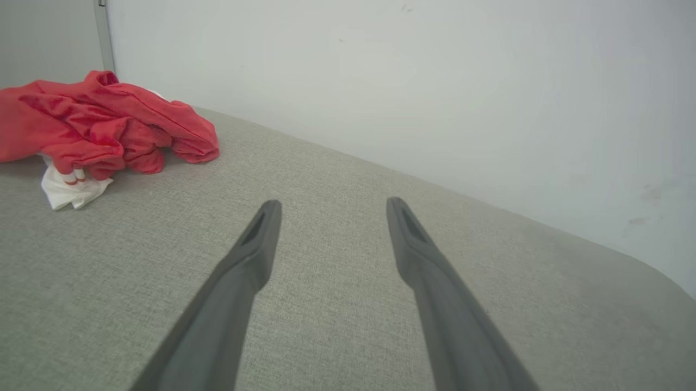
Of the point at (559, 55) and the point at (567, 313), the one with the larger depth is the point at (559, 55).
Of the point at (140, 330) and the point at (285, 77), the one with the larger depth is the point at (285, 77).
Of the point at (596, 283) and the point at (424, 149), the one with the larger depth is the point at (424, 149).
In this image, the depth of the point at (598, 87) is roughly 51.7 cm.
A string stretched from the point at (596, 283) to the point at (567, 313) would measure 12.7 cm.
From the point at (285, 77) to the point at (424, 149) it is 37.1 cm.
